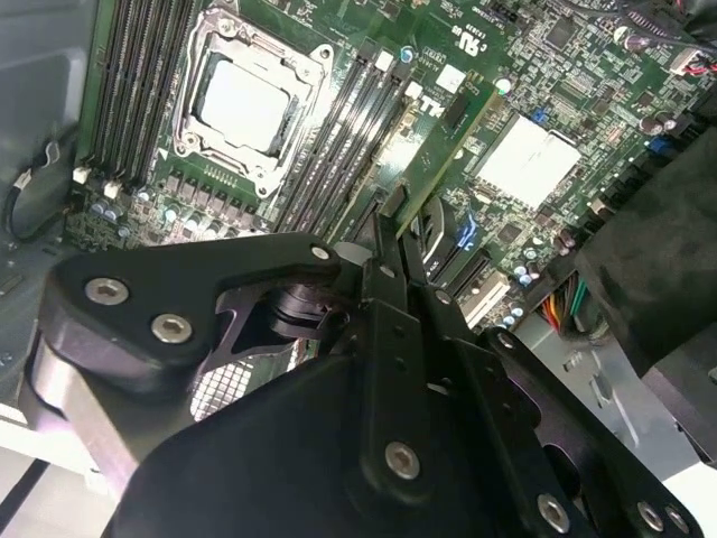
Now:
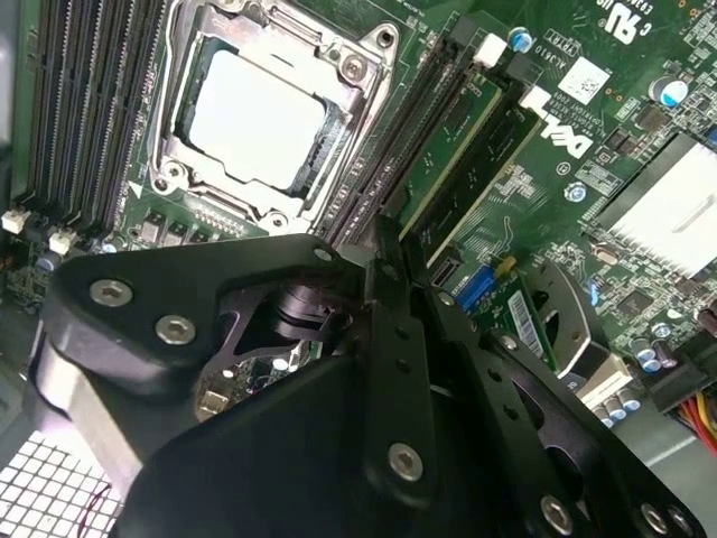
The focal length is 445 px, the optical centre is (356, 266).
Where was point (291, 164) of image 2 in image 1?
[268, 134]
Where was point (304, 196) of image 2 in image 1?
[277, 157]
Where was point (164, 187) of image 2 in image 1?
[183, 151]
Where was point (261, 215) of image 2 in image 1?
[249, 171]
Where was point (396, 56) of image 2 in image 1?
[332, 64]
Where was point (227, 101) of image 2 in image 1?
[226, 92]
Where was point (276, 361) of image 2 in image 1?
hidden
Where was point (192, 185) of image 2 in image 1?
[202, 149]
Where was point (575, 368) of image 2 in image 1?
[435, 252]
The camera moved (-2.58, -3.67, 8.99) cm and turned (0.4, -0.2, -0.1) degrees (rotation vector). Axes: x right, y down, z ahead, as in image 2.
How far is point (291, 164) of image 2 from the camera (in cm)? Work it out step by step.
In image 1: (268, 134)
Lens distortion: small
With the camera's turn undone = (268, 134) rotated by (-0.4, 0.2, 0.1) degrees = (270, 137)
Parallax in y = 137 - 164 = -27 px
Pixels from centre = 137 - 266 = -129 px
Depth = (focal length · move down - pixels from centre · move ahead) / parallax = (445 · (-3.67) - (-129) · 8.99) / (-27) = (-1633.15 - (-1159.71)) / (-27) = -473.44 / (-27) = 17.5 cm
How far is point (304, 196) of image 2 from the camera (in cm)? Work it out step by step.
In image 1: (277, 157)
Lens distortion: small
With the camera's turn undone = (277, 157) rotated by (-0.4, 0.2, 0.1) degrees = (279, 160)
Parallax in y = 160 - 196 = -36 px
Pixels from centre = 160 - 266 = -106 px
Depth = (focal length · move down - pixels from centre · move ahead) / parallax = (445 · (-3.67) - (-106) · 8.99) / (-36) = (-1633.15 - (-952.94)) / (-36) = -680.21 / (-36) = 18.9 cm
